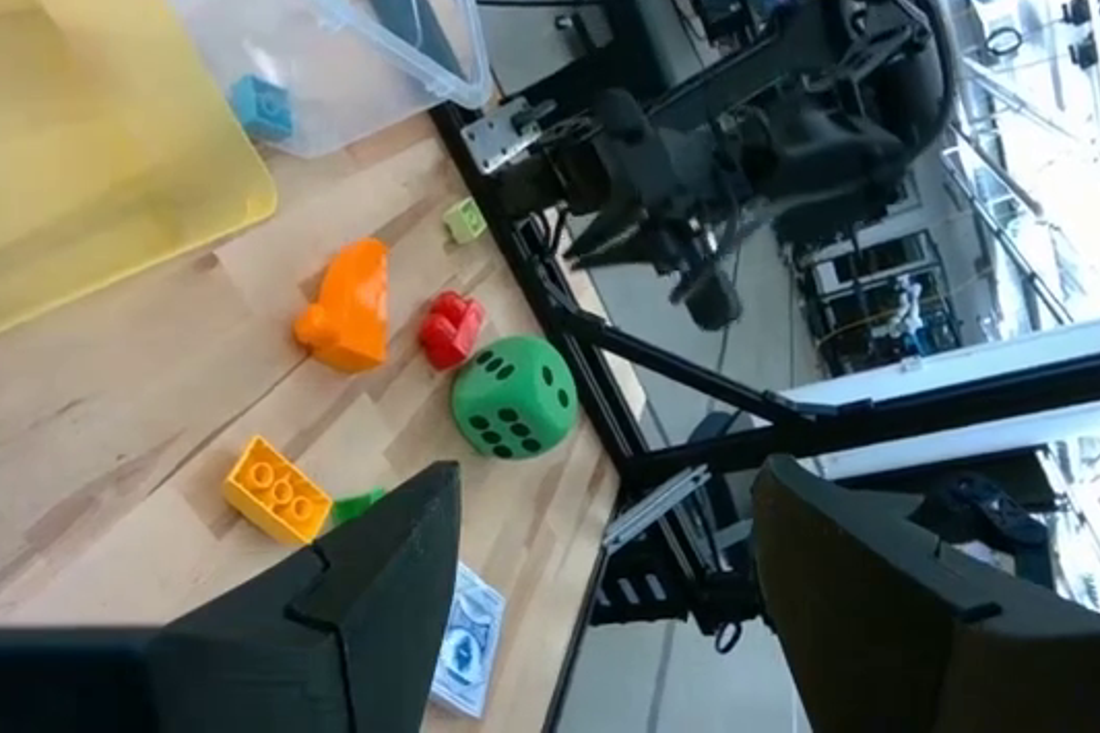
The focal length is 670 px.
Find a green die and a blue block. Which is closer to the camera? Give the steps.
Green die: at (512, 391), depth ≈ 52.5 cm
Blue block: at (261, 102), depth ≈ 42.9 cm
Depths: 42.9 < 52.5
Closer: blue block
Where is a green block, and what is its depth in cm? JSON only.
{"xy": [463, 217], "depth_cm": 63.5}
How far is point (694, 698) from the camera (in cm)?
266.2
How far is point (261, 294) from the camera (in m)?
0.422
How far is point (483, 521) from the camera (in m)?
0.560
